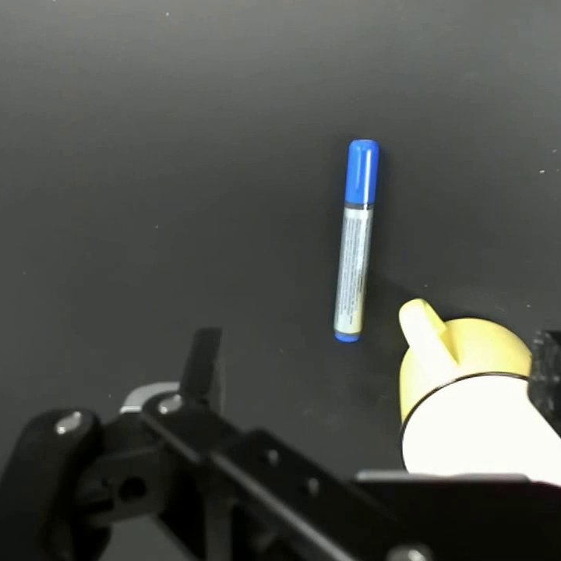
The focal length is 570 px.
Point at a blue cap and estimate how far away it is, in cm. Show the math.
Location: (361, 157)
Opposite edges: (359, 204), (364, 139)
Size in the image = √((364 − 359)² + (204 − 139)²) = 65 px
Actual size ≈ 3.8 cm
Depth = focal length × actual size ÷ size in the image = 570 × 3.8 ÷ 65 = 33.3 cm
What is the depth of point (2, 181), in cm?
39.2
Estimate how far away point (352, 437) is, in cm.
42.0
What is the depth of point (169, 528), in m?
0.112
